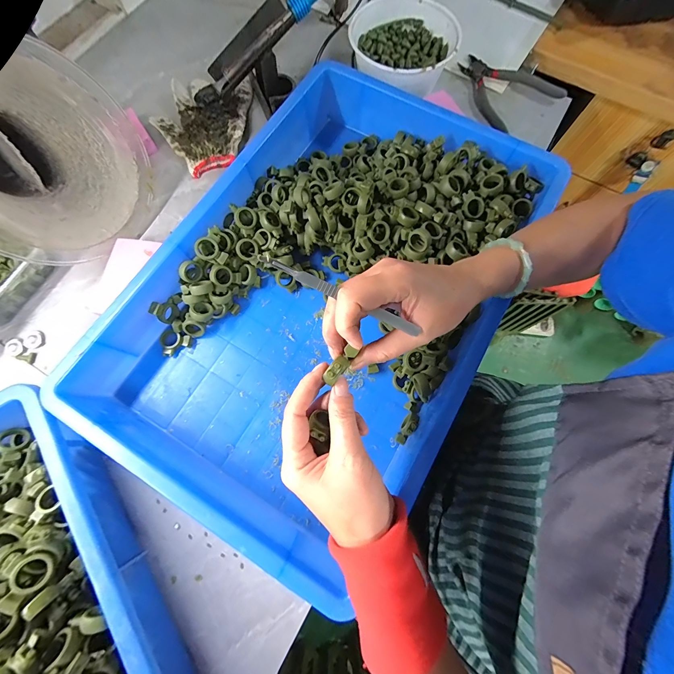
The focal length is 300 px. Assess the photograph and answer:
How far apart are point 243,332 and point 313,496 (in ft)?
0.783

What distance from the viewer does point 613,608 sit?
15.5cm

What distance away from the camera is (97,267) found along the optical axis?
0.429 meters

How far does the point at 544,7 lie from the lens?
0.572 m

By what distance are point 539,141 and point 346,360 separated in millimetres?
594

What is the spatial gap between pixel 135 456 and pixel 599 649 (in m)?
0.356

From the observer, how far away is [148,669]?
0.806 ft

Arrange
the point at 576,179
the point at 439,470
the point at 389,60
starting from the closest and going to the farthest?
the point at 439,470
the point at 389,60
the point at 576,179

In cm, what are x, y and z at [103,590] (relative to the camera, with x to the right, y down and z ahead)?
(-20.3, 22.0, 26.0)

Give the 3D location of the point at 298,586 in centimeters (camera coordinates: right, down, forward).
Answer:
(-3.3, 21.5, 25.7)

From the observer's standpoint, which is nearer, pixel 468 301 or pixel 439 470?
pixel 468 301

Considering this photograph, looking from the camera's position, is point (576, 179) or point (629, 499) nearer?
point (629, 499)

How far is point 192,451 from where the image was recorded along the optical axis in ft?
1.149

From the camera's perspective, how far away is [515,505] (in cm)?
30.0

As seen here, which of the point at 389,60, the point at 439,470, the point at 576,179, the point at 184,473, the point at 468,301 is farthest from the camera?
the point at 576,179

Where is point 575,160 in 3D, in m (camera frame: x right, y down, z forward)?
(0.534, -0.395, 0.671)

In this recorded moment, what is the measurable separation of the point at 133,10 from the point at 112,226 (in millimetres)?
532

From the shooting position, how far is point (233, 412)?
37.1 centimetres

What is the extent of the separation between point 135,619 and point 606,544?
0.366 m

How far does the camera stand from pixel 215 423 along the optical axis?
1.201ft

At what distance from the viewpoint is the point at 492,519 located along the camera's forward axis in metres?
0.311
